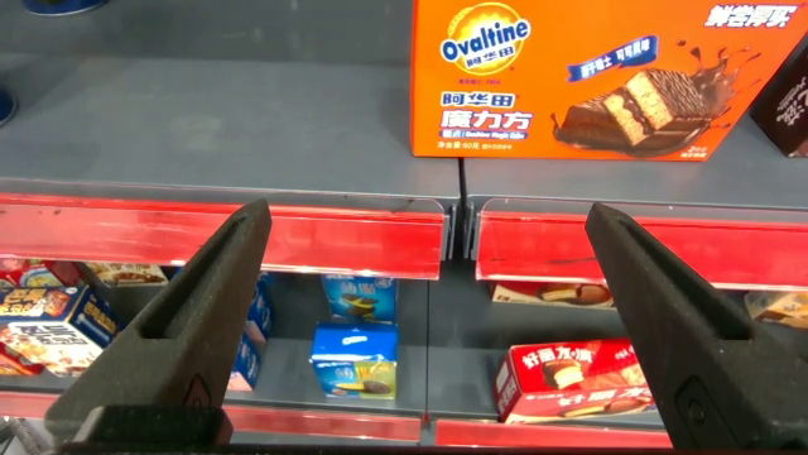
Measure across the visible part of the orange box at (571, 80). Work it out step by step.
Physical size ≈ 17.8 cm
Endpoints: (412, 80), (766, 80)
Size in pixels = 766 − 412 = 354 px
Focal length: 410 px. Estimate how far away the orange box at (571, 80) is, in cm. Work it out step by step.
Depth = focal length × physical size ÷ size in pixels = 410 × 17.8 ÷ 354 = 20.6 cm
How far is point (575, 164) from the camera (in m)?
0.246
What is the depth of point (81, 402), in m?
0.064
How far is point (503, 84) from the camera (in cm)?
21.3
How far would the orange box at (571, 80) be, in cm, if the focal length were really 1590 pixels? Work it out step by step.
Depth = focal length × physical size ÷ size in pixels = 1590 × 17.8 ÷ 354 = 79.9 cm
